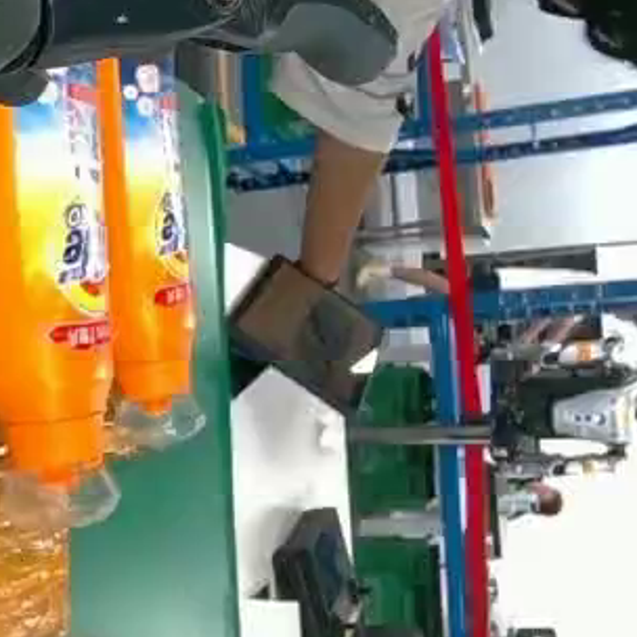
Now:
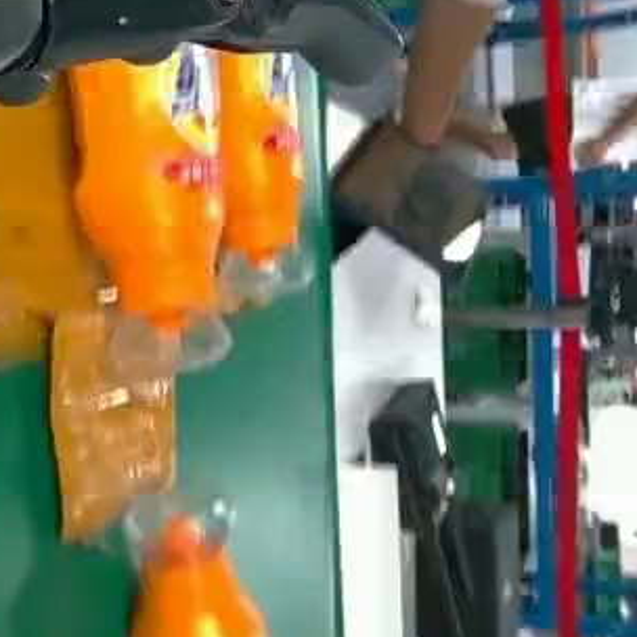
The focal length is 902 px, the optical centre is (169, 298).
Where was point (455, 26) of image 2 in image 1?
[350, 172]
